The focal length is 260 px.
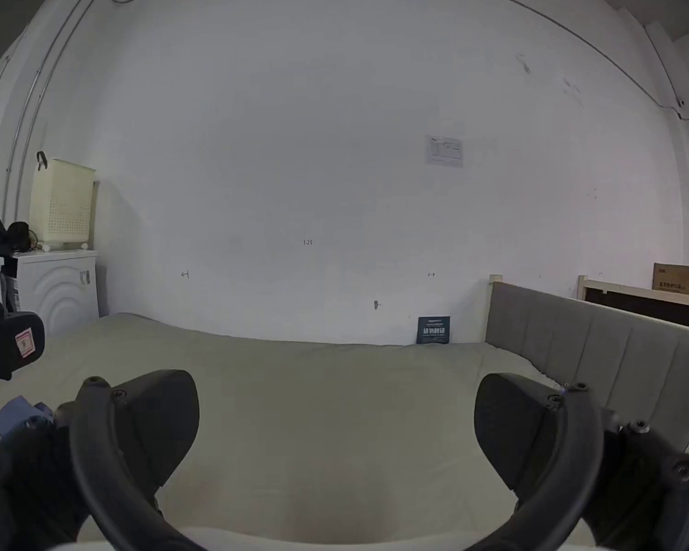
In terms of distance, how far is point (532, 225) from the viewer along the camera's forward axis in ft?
4.127

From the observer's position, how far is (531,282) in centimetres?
129.2

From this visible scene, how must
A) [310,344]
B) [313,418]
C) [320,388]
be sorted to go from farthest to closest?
1. [310,344]
2. [320,388]
3. [313,418]

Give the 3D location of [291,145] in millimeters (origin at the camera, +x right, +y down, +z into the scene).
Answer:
(-255, -623, 1140)

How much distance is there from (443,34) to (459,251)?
1391mm

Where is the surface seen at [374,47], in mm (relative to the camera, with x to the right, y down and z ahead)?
(180, -1269, 1089)

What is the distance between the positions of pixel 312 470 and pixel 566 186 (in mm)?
1966

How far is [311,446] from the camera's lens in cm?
51.1

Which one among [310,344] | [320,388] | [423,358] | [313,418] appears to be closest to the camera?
[313,418]

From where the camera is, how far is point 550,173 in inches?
48.56

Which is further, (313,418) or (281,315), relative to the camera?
(281,315)

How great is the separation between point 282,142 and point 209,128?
0.423m

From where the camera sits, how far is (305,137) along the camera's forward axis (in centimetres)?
113.9

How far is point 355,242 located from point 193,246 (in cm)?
80.8

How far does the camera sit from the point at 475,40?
1.108 meters

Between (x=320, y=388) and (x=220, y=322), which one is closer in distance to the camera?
(x=320, y=388)

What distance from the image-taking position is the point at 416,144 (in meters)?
1.174

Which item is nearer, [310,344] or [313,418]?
[313,418]

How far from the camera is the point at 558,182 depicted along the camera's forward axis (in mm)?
1243

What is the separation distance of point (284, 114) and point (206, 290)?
3.178 ft

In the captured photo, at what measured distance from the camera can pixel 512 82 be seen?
1155 millimetres

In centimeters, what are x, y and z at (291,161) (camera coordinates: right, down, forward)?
(-25.2, -54.1, 115.0)

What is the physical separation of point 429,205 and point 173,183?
4.347 ft
